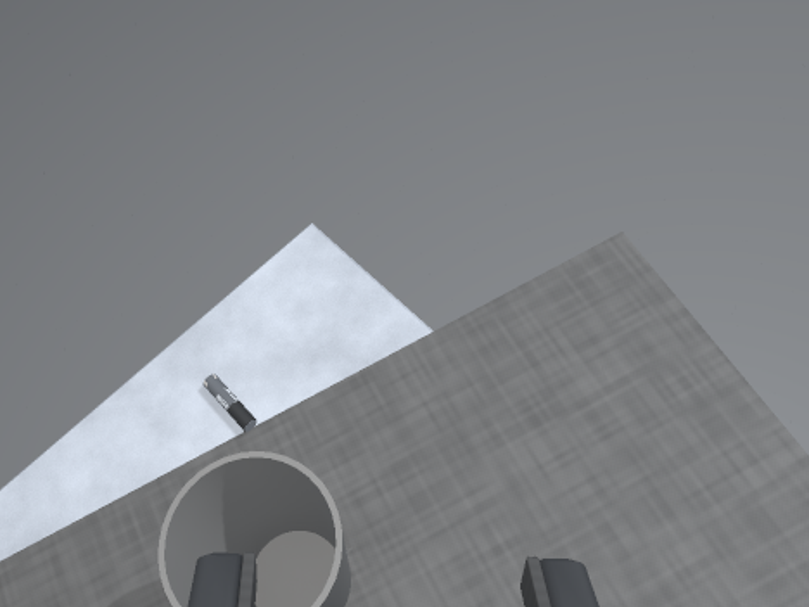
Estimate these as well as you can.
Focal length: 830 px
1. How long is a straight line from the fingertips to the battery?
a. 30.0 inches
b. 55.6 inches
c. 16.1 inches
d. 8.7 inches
c
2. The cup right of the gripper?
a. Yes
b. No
b
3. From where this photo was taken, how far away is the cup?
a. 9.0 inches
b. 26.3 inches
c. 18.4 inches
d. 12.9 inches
c
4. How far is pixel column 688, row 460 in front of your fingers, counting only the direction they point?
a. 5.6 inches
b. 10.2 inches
b
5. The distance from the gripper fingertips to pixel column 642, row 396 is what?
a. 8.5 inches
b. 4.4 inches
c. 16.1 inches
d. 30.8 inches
c
